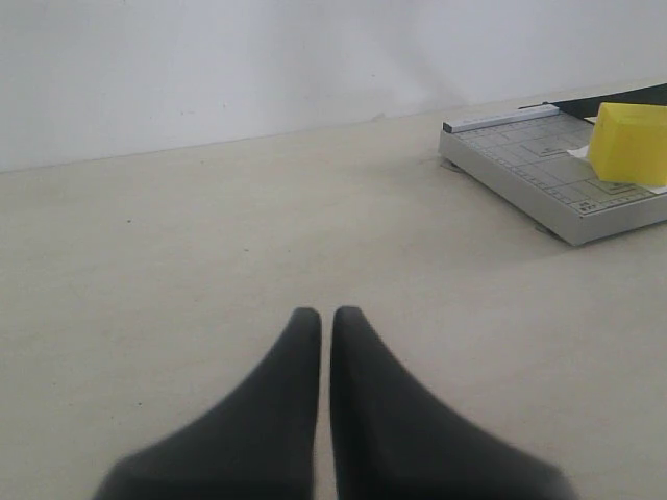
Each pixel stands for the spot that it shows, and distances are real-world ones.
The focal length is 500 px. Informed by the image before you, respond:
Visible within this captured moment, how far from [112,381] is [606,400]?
1.070ft

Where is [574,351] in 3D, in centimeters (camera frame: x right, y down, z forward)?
(17.8, 8.9, 36.3)

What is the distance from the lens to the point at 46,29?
53.8 centimetres

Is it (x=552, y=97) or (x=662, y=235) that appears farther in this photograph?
(x=552, y=97)

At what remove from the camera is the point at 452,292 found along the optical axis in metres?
0.42

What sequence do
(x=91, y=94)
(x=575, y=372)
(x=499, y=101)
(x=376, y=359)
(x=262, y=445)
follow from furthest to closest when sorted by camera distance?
(x=499, y=101) > (x=91, y=94) > (x=575, y=372) > (x=376, y=359) > (x=262, y=445)

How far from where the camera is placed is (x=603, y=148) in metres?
0.50

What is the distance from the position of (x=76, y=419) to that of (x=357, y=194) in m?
0.34

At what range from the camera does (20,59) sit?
1.785 ft

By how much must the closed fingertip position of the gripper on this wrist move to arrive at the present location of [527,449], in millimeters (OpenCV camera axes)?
(120, 103, 179)

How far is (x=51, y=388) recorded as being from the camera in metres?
0.34

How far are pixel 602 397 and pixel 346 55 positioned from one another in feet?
1.67

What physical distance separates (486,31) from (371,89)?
0.620 feet

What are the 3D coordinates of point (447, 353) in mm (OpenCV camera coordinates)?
(87, 91, 361)

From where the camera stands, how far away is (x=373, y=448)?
0.199ft

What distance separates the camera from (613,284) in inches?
16.72

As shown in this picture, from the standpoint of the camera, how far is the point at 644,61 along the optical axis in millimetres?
879

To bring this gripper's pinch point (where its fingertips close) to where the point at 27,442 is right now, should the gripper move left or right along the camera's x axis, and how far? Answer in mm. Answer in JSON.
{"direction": "left", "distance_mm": 180}

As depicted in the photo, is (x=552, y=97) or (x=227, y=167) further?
(x=552, y=97)

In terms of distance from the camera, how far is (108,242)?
478mm

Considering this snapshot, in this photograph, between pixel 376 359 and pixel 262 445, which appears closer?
pixel 262 445

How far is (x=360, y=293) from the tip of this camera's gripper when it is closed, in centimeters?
29.8

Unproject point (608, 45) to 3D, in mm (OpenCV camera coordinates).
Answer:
(461, -298, 830)

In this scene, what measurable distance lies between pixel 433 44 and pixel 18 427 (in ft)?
2.13

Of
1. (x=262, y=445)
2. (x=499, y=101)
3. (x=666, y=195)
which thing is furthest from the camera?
(x=499, y=101)

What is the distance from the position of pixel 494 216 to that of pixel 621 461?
0.27m

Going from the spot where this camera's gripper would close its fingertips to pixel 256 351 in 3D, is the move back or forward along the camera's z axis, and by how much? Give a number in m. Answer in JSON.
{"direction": "forward", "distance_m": 0.242}
